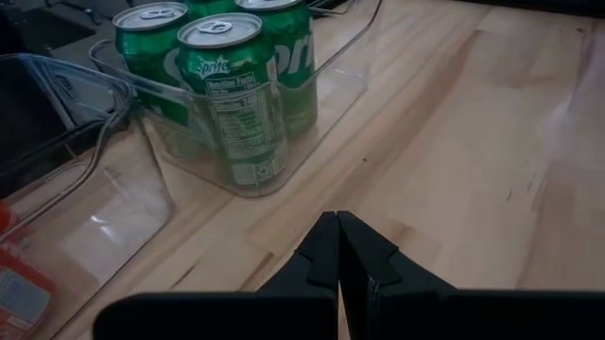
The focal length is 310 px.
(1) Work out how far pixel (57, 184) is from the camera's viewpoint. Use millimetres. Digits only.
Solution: 285
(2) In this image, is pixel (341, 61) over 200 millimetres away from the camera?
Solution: Yes
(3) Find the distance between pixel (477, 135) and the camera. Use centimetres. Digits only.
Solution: 29.5
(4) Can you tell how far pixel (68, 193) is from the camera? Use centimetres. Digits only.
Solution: 26.8
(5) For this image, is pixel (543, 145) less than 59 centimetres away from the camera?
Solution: Yes
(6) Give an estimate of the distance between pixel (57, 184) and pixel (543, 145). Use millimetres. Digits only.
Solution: 455
